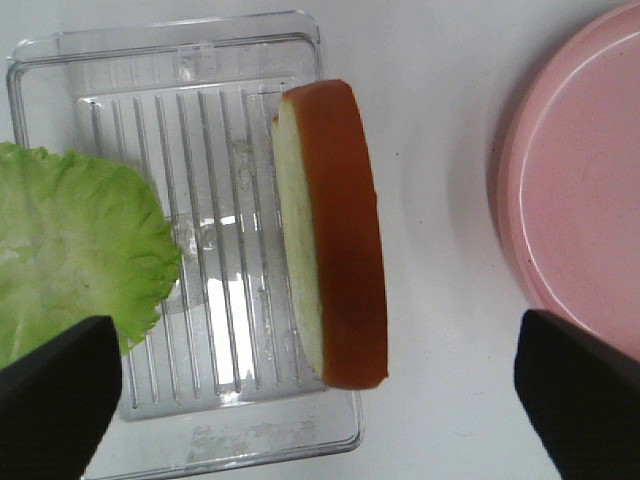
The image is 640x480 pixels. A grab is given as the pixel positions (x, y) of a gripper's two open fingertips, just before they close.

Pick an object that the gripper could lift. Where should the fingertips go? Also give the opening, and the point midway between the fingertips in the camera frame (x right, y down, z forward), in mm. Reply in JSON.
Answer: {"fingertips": [[269, 237], [398, 222]], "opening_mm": 42, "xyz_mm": [5, 4, 160]}

